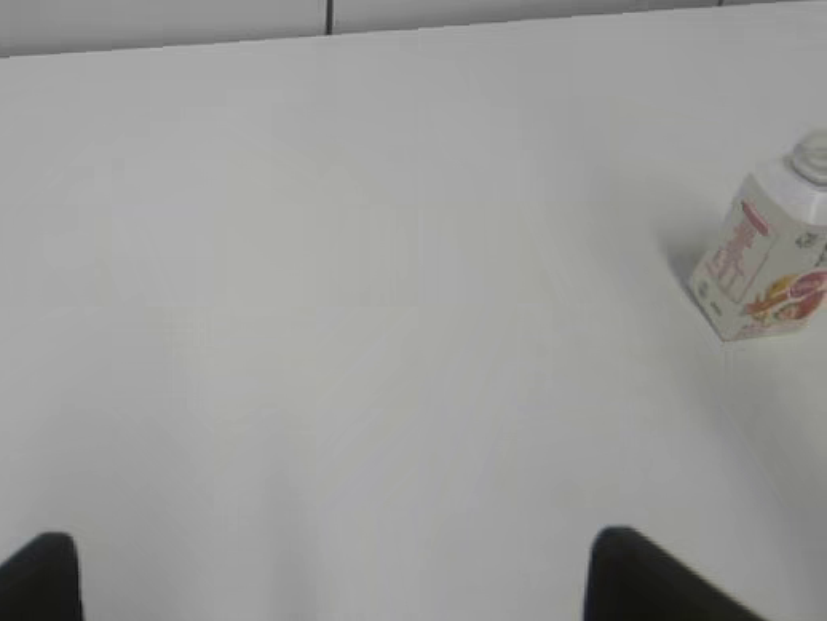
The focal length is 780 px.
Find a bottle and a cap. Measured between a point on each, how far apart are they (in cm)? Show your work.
Bottle: pixel (757, 283), depth ≈ 44.0 cm
Cap: pixel (811, 150), depth ≈ 40.6 cm
Gap across the image ≈ 6.5 cm
Depth gap = 44.0 - 40.6 = 3.4 cm
Straight-line distance = sqrt(gap across the image^2 + depth gap^2) = sqrt(6.5^2 + 3.4^2) = 7.3 cm
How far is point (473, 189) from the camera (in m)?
0.571
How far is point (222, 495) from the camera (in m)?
0.411
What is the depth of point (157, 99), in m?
0.642
